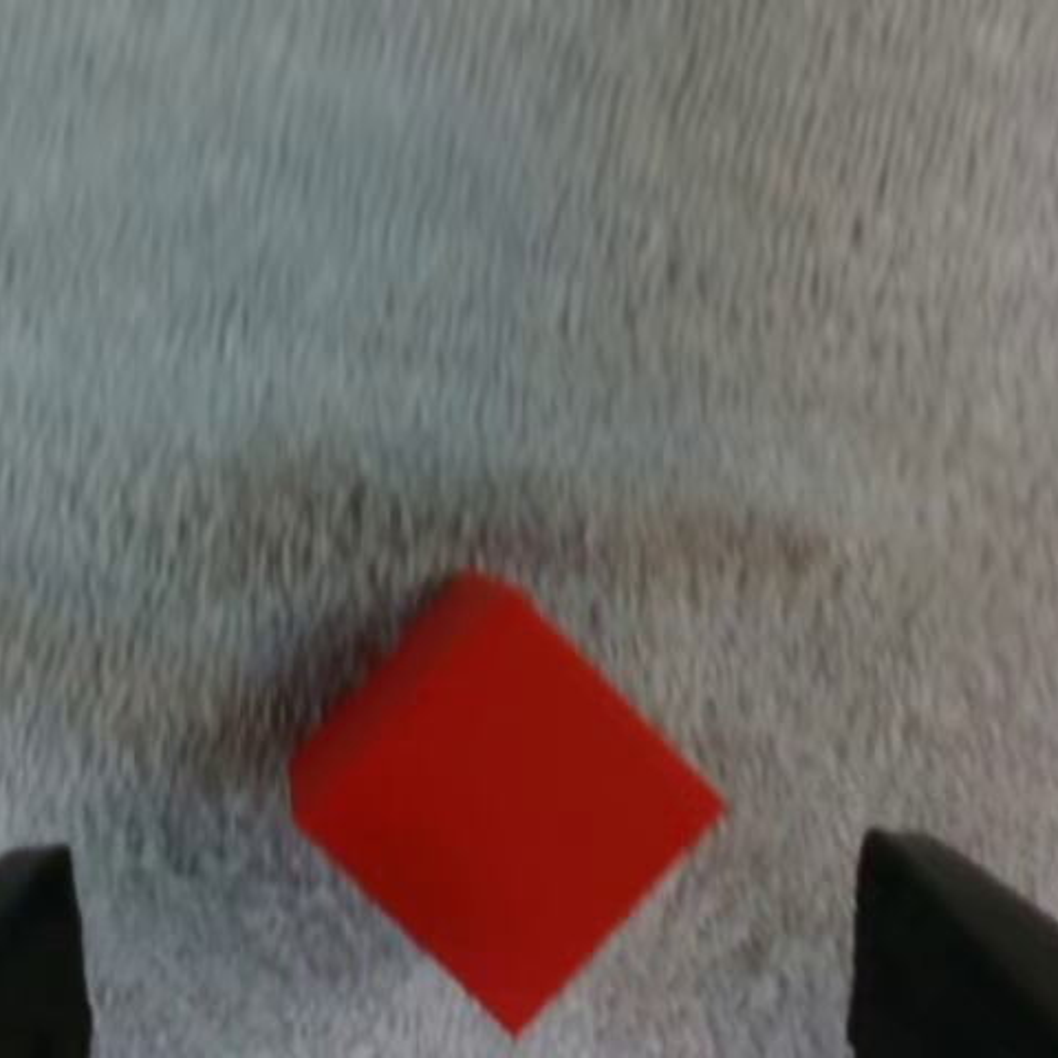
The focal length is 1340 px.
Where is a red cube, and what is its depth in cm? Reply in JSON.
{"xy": [486, 787], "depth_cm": 16.3}
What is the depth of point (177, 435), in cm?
18.6
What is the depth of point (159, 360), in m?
0.185
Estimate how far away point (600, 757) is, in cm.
16.4
